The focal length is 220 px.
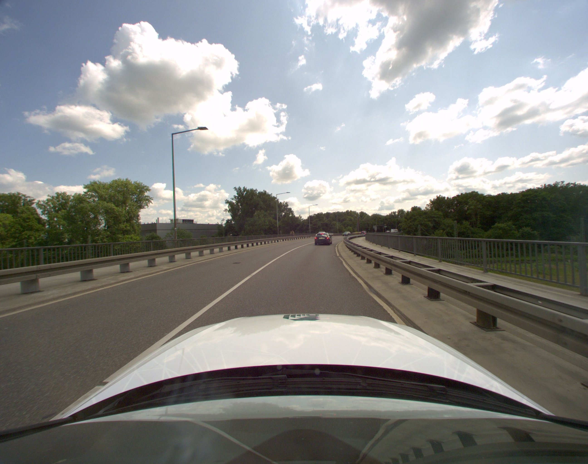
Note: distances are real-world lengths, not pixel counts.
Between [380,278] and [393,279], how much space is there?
491 mm

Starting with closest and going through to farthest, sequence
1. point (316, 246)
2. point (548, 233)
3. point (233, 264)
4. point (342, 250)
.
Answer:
point (233, 264) → point (342, 250) → point (316, 246) → point (548, 233)

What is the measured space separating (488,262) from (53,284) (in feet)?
41.1

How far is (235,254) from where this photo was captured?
1491 centimetres

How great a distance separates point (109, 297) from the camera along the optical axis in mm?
5247

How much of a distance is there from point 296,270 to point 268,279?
6.34 ft

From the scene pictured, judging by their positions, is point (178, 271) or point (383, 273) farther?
point (178, 271)

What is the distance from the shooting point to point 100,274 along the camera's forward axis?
25.1 feet

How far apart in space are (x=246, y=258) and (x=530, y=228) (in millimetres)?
86743

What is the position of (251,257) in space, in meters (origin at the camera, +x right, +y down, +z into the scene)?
(-2.85, 1.61, 13.44)

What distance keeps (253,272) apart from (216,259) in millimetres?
5109

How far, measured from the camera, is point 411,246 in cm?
1178

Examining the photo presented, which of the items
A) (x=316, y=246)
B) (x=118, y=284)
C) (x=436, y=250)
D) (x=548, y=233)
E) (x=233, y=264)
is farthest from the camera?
(x=548, y=233)

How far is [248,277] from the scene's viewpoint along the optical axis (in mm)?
7349

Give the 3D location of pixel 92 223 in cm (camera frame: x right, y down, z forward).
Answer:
(-7228, -262, 7738)

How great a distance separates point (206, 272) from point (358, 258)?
7.34 metres

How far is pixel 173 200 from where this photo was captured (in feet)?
50.6

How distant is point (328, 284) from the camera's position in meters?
6.40

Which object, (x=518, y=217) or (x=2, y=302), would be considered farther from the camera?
(x=518, y=217)

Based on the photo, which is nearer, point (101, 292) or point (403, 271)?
point (403, 271)

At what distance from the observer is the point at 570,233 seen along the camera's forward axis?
229 ft

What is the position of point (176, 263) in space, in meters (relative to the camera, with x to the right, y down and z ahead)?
(-5.67, 1.52, 10.24)

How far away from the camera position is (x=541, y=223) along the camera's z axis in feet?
239
